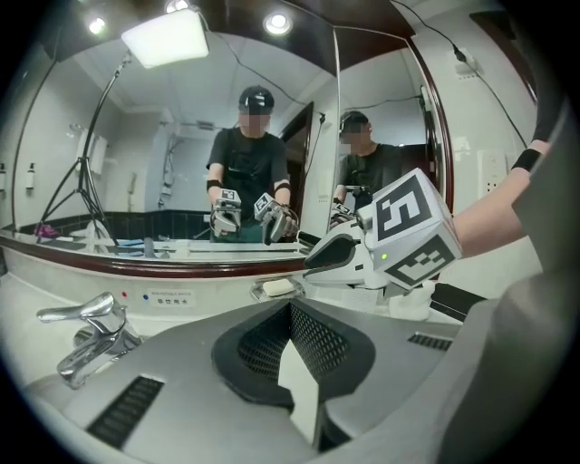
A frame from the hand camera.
Given point column 250, row 211 and point column 179, row 221, return the one closer to the camera. Reply in plain English.
The nearer one is point column 250, row 211.

How much further from the camera does point column 311, row 237 appear to be than point column 345, row 269? No need to be exact. Reply in plain English.
It's 72 cm deeper.

Depth of point column 409, row 194 from the viewer? No need to be exact. Reply in plain English.
About 9 cm from the camera.

Which has the lower depth value, point column 267, row 275 or point column 349, row 271? Reply in plain English.
It looks like point column 349, row 271 is nearer.

What's the as-the-crow-flies distance from point column 267, row 275 to point column 179, row 221? No need to be exact. Reply in plain English.
Somewhere around 237 cm.

